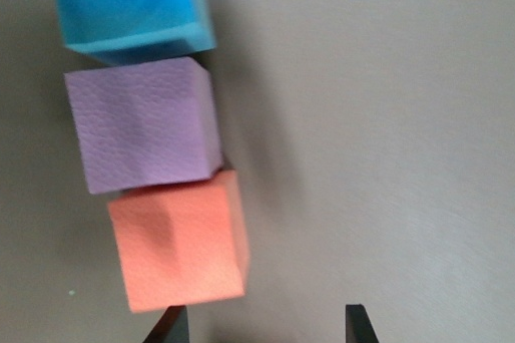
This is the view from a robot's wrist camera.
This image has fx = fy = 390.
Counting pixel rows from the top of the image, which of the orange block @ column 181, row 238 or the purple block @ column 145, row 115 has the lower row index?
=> the purple block
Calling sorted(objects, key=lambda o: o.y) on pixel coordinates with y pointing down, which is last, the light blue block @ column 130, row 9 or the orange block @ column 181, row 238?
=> the orange block
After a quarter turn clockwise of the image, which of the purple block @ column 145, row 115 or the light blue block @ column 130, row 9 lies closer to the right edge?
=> the light blue block
